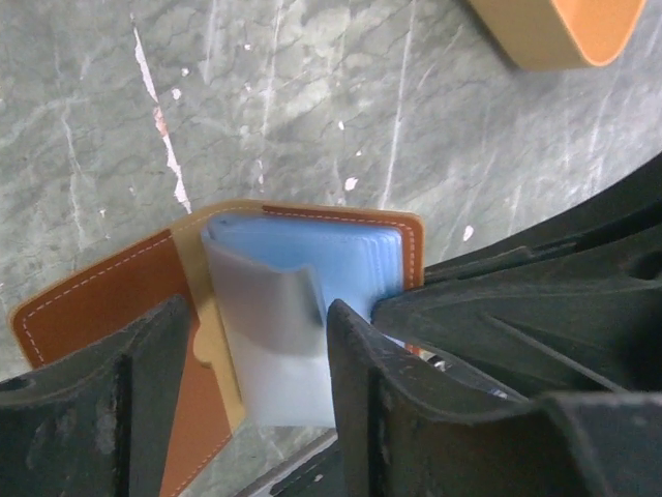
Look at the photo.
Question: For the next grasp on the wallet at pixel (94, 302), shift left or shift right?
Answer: left

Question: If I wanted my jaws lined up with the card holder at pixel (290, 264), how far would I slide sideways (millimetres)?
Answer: right: 11 mm

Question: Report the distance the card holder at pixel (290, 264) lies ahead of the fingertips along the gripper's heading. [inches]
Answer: 0.5 in

